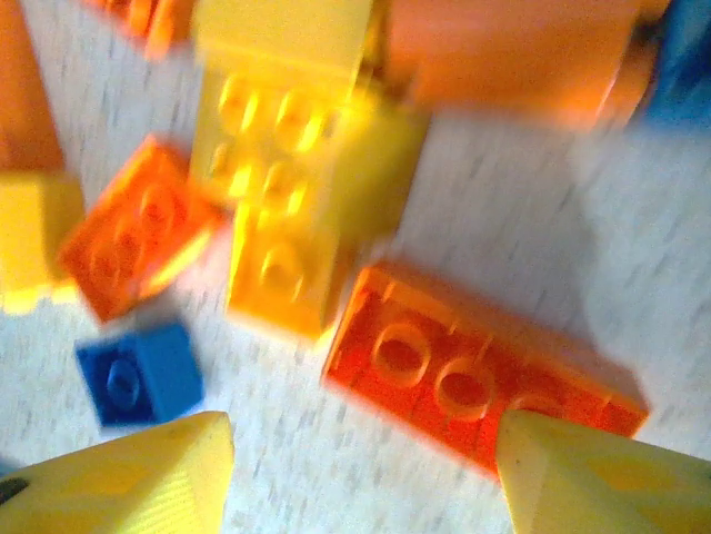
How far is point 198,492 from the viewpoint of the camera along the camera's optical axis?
0.075 meters

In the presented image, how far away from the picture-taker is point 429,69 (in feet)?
0.258

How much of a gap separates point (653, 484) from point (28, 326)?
0.748 ft

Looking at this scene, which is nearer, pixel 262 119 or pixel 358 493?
pixel 262 119

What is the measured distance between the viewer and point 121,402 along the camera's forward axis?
0.144 meters

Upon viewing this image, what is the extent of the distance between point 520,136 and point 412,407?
0.224 feet

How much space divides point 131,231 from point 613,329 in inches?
5.47

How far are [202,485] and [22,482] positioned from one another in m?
0.027

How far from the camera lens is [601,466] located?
0.226 ft

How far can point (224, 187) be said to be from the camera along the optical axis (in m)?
0.109

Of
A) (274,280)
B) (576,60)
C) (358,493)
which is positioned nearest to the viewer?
(576,60)

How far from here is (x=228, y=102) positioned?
103 mm

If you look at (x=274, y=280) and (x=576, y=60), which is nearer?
(x=576, y=60)

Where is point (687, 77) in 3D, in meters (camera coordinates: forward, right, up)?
(0.067, 0.052, 0.030)

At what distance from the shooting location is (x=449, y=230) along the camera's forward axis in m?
0.111

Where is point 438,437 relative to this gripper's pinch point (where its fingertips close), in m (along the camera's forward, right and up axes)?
(0.011, 0.018, -0.005)

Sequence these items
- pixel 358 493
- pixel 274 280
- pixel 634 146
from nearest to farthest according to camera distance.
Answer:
pixel 634 146, pixel 274 280, pixel 358 493

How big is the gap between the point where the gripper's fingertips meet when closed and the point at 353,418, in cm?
4.4

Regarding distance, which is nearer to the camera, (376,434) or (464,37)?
(464,37)

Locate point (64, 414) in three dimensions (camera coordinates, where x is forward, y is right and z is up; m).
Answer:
(0.194, -0.132, -0.065)

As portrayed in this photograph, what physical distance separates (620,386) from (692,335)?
2.1cm

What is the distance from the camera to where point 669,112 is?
0.228ft

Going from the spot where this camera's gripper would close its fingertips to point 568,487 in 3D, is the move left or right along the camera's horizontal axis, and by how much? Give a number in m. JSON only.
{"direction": "right", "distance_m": 0.030}

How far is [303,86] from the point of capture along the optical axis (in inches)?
3.58

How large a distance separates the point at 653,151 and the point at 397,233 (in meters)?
0.060

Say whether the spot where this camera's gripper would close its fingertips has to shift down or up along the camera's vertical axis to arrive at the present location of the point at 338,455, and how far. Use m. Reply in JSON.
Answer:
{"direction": "down", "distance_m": 0.025}

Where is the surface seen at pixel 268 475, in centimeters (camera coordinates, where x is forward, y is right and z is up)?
(15.4, -3.2, -7.3)
